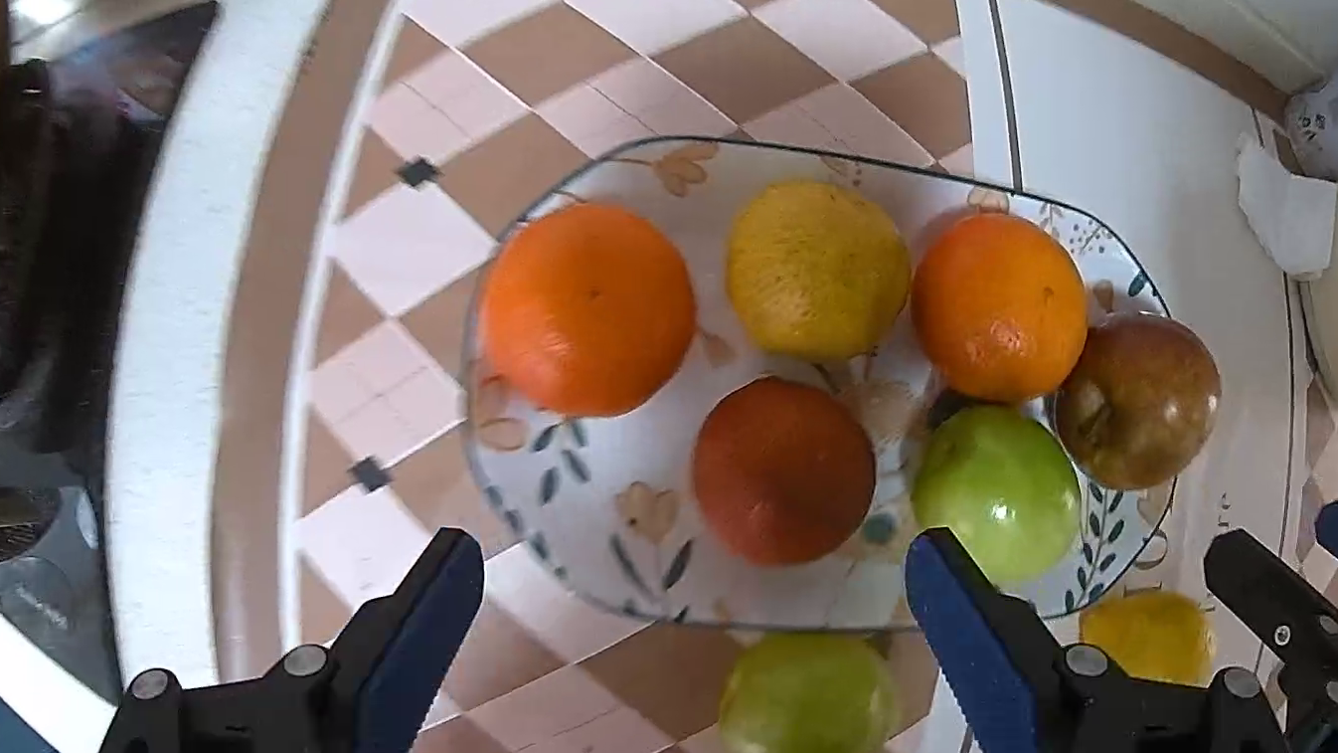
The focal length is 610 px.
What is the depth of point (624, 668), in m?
0.205
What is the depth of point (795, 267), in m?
0.162
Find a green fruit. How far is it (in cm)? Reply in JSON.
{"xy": [805, 701], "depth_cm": 16.1}
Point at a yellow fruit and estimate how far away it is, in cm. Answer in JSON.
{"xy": [816, 262], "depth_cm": 16.1}
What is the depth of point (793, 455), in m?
0.158
